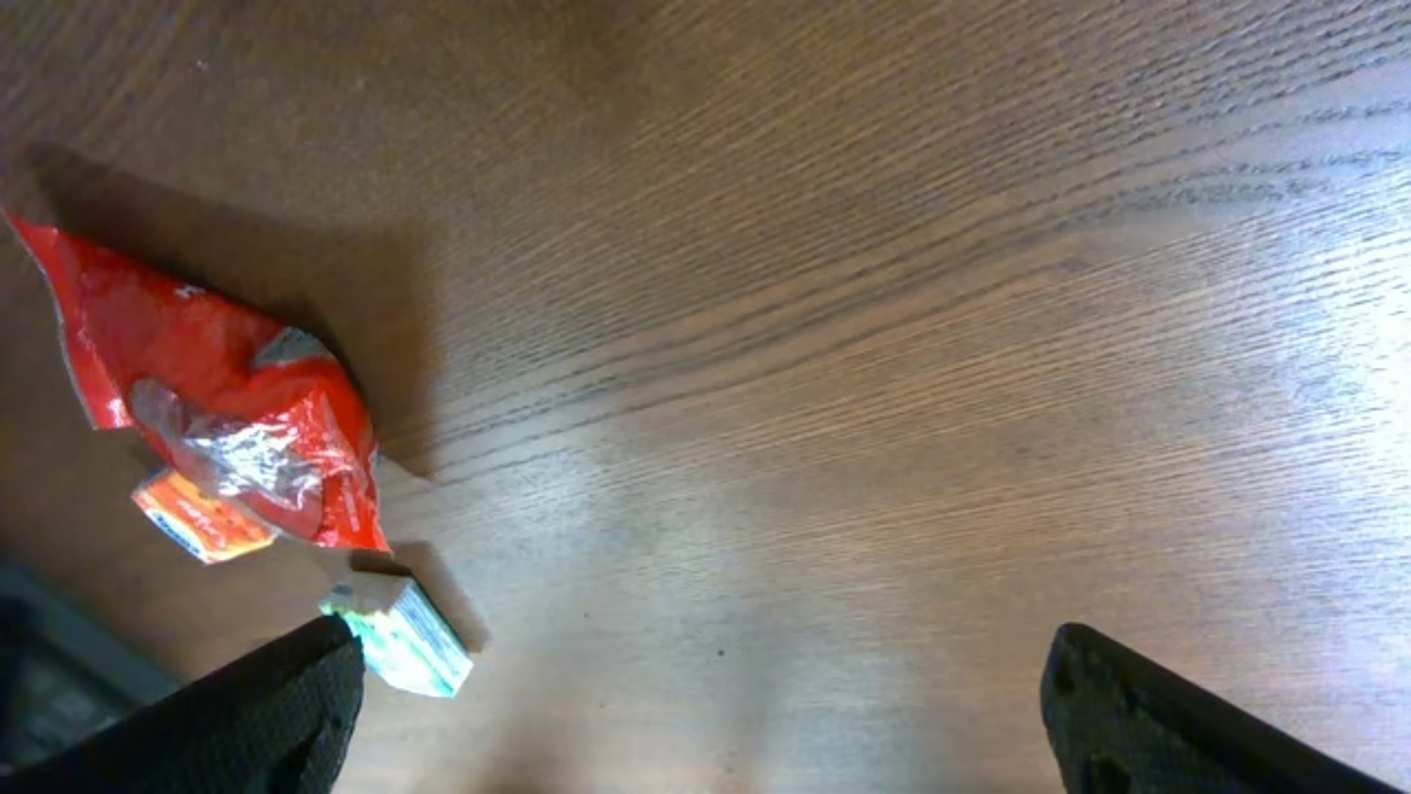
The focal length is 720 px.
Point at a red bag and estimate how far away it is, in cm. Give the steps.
Location: (199, 371)
Opposite edges: (163, 456), (236, 303)
Size in pixels = sqrt((236 - 163)**2 + (456 - 303)**2) = 170 px
True size ~ 6.4 cm
Distance from the camera = focal length * true size / size in pixels = 720 * 6.4 / 170 = 27.1 cm
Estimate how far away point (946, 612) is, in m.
0.273
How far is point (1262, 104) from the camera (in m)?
0.150
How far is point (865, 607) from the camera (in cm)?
28.5
